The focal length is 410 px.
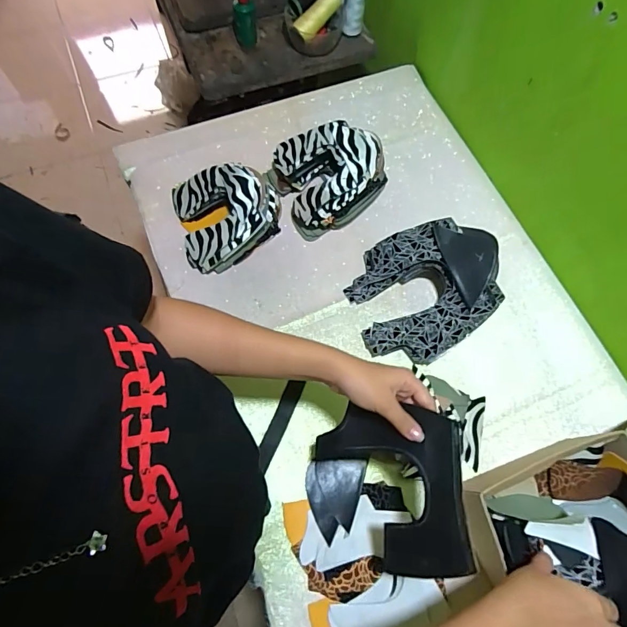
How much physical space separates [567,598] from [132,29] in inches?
96.40

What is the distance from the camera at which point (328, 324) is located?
0.637 metres

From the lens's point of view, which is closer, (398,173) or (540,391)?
(540,391)

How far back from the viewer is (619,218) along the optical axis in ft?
1.801

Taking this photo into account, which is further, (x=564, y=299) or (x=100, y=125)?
(x=100, y=125)

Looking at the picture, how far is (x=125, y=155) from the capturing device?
28.22 inches

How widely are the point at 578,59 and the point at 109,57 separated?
2009 millimetres

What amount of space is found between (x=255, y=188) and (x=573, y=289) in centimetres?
52.8

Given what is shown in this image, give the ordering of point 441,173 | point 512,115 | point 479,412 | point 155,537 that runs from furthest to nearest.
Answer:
point 441,173
point 512,115
point 479,412
point 155,537

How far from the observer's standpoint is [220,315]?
422 mm

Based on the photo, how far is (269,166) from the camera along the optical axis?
0.724m

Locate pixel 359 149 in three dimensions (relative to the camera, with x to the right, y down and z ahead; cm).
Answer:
(7.3, -26.4, 65.3)

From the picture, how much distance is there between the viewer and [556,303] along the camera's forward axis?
663 millimetres

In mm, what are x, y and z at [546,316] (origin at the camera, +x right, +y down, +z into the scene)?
(375, 6, 654)

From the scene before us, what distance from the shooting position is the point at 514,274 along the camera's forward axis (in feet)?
2.207

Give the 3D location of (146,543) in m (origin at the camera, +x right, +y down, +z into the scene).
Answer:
(-0.086, 0.118, 0.209)

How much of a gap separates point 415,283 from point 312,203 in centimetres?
21.1

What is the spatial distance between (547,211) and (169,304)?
0.603 metres

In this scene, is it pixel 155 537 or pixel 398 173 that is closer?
pixel 155 537

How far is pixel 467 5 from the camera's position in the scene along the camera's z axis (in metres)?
0.706

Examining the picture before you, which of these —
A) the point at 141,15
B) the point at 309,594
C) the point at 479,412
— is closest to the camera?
the point at 309,594

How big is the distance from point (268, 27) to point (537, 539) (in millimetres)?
1031

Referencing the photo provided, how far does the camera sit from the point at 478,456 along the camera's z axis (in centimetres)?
57.0
